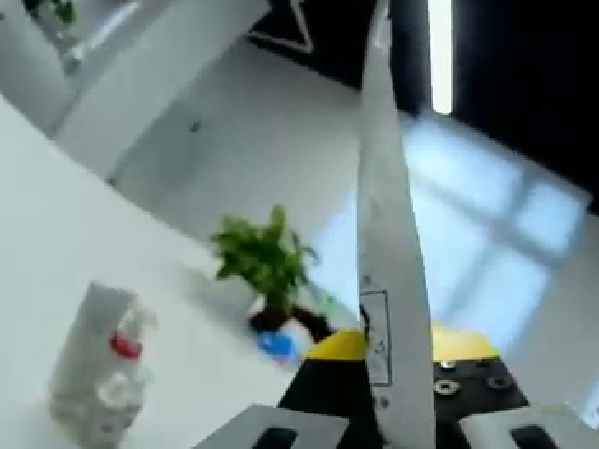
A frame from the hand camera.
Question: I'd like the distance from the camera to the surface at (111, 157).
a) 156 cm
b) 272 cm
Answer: b)

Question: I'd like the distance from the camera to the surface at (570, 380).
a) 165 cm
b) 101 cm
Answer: a)

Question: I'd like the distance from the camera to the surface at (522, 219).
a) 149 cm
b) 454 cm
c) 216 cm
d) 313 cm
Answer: c)

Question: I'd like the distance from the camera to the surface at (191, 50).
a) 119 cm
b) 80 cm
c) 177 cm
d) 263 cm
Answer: d)

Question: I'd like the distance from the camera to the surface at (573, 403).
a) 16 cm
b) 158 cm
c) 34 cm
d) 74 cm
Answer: b)

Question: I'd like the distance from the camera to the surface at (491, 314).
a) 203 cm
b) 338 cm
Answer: a)

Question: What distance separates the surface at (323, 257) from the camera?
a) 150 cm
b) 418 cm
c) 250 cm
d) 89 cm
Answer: c)

